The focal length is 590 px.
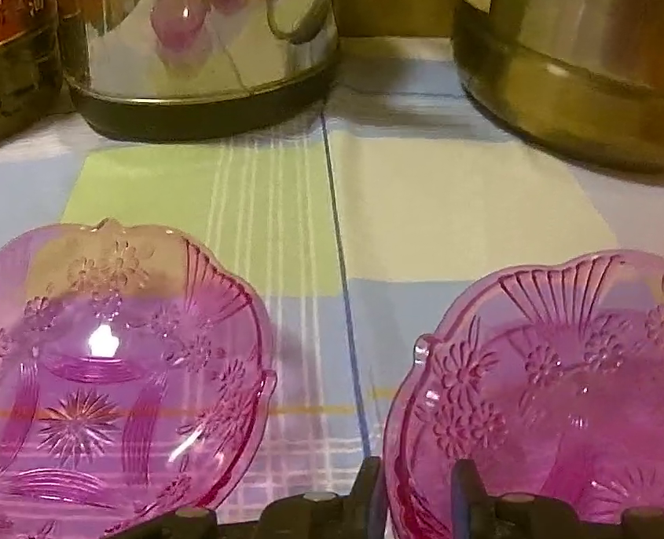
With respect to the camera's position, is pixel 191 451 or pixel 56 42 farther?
pixel 56 42

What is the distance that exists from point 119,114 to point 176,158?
0.060 m

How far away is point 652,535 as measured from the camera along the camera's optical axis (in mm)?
76

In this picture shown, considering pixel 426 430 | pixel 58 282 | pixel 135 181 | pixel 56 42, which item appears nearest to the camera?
pixel 426 430

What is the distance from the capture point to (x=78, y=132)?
1.388 feet

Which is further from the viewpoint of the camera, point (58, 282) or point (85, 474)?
point (58, 282)

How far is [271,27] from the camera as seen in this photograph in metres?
0.366

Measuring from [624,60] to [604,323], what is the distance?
0.698 feet

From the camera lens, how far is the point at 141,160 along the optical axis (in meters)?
0.393

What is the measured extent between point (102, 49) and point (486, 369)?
0.343 m

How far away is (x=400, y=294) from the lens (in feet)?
0.982

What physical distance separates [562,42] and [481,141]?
98mm

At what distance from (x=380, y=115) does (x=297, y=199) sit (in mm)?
120

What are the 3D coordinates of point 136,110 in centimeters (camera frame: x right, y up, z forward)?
(-14.1, 11.4, 39.2)

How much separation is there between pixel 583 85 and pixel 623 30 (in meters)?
0.048

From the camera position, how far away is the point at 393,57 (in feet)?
1.705

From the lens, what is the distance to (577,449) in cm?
19.6

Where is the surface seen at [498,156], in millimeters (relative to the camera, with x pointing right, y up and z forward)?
(116, 82, 398)

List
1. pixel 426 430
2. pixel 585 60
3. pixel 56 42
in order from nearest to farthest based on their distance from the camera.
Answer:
pixel 426 430 → pixel 585 60 → pixel 56 42

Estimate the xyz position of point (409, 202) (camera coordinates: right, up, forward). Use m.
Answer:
(0.047, 0.042, 0.356)

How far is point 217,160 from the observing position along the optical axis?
1.288ft

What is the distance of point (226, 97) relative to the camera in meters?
0.392

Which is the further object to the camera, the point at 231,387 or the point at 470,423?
the point at 231,387
